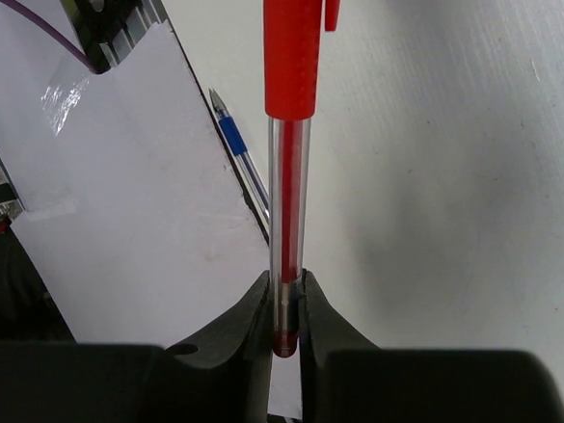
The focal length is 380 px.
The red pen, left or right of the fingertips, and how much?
right 0.004 metres
